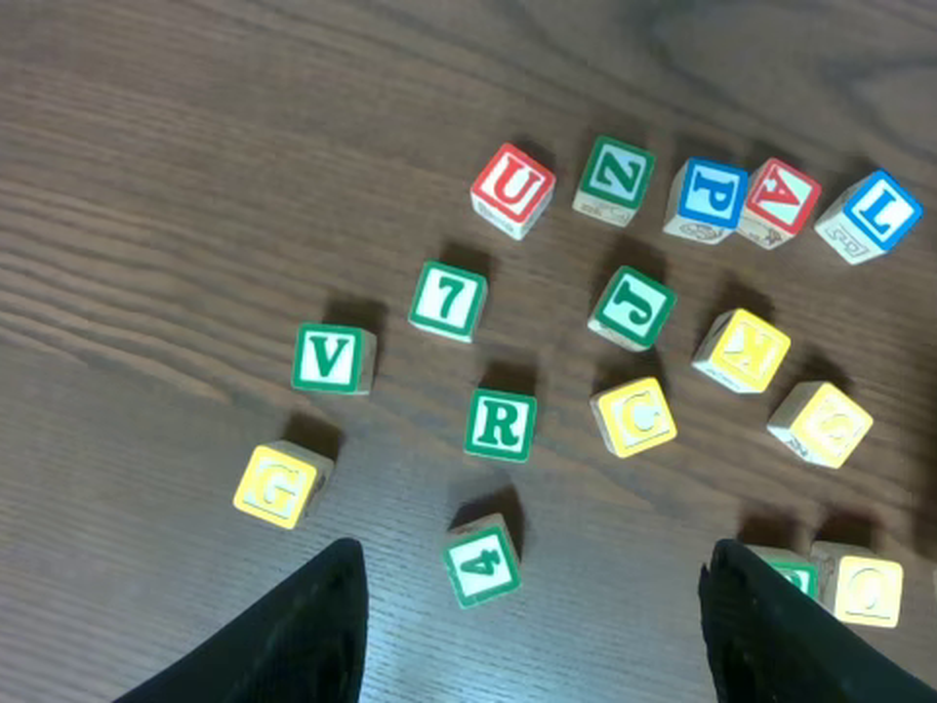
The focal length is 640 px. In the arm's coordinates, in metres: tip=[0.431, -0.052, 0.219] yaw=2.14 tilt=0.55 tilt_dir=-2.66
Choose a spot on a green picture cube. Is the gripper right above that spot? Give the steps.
Green picture cube: at (496, 432)
Where the gripper would land: (502, 462)
Error right in the picture ≈ -0.004 m
Error up in the picture ≈ 0.017 m
Picture right, in the arm's axes = (cos(yaw), sin(yaw)) = (cos(2.14), sin(2.14)) = (-0.539, 0.842)
Picture up, in the arm's axes = (-sin(yaw), cos(yaw)) = (-0.842, -0.539)
Move = error right × picture right + error up × picture up = -0.004 × (-0.539, 0.842) + 0.017 × (-0.842, -0.539) = (-0.012, -0.013) m
Goal = tip + move = (0.431, -0.052) + (-0.012, -0.013) = (0.419, -0.065) m
Distance to move = √((-0.012)² + (-0.013)²) = 0.018 m
Lined up (within 0.02 m)? 0.018 < 0.02, so yes
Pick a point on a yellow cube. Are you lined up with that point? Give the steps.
Yellow cube: at (631, 407)
Where the gripper would land: (502, 462)
Error right in the picture ≈ 0.058 m
Error up in the picture ≈ 0.028 m
Picture right, in the arm's axes = (cos(yaw), sin(yaw)) = (cos(2.14), sin(2.14)) = (-0.539, 0.842)
Picture up, in the arm's axes = (-sin(yaw), cos(yaw)) = (-0.842, -0.539)
Move = error right × picture right + error up × picture up = 0.058 × (-0.539, 0.842) + 0.028 × (-0.842, -0.539) = (-0.055, 0.034) m
Goal = tip + move = (0.431, -0.052) + (-0.055, 0.034) = (0.376, -0.018) m
Distance to move = √((-0.055)² + 0.034²) = 0.065 m
Lined up (within 0.02 m)? 0.065 ≥ 0.02, so no
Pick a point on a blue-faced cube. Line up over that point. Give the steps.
Blue-faced cube: at (865, 223)
Where the gripper would land: (502, 462)
Error right in the picture ≈ 0.171 m
Error up in the picture ≈ 0.116 m
Picture right, in the arm's axes = (cos(yaw), sin(yaw)) = (cos(2.14), sin(2.14)) = (-0.539, 0.842)
Picture up, in the arm's axes = (-sin(yaw), cos(yaw)) = (-0.842, -0.539)
Move = error right × picture right + error up × picture up = 0.171 × (-0.539, 0.842) + 0.116 × (-0.842, -0.539) = (-0.190, 0.081) m
Goal = tip + move = (0.431, -0.052) + (-0.190, 0.081) = (0.241, 0.029) m
Distance to move = √((-0.190)² + 0.081²) = 0.207 m
Already lined up (within 0.02 m)? 0.207 ≥ 0.02, so no
